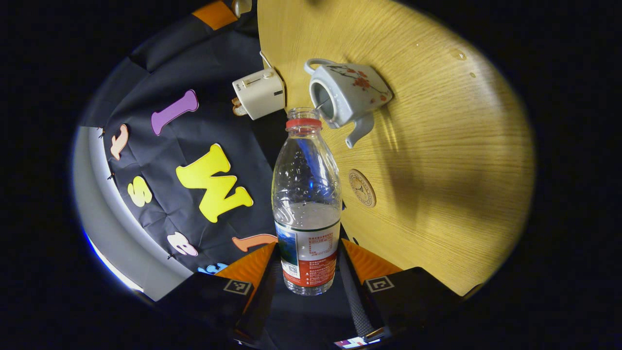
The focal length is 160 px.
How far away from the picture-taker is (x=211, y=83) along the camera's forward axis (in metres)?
0.509

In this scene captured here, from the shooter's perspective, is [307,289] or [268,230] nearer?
[307,289]

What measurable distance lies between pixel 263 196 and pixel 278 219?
0.561 meters

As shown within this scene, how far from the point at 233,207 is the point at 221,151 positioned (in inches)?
11.24

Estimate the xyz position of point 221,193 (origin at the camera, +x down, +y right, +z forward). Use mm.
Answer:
(72, -394, 607)

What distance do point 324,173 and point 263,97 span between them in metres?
0.427

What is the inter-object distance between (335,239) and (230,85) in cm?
81.0

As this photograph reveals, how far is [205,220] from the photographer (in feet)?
2.086

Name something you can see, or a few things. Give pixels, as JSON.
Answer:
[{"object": "round coaster", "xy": [362, 187]}, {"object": "water bottle", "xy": [306, 204]}]

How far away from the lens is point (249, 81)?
0.359 m

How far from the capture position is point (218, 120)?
554 millimetres

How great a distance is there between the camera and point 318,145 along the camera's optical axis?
0.346ft

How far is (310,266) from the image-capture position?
0.104 meters

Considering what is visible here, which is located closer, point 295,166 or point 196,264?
point 295,166

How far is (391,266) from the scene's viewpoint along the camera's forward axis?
79mm

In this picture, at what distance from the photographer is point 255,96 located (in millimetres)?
375

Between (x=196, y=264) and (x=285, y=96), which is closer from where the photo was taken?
(x=285, y=96)

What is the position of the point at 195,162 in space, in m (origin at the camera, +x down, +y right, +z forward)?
(-0.087, -0.524, 0.563)
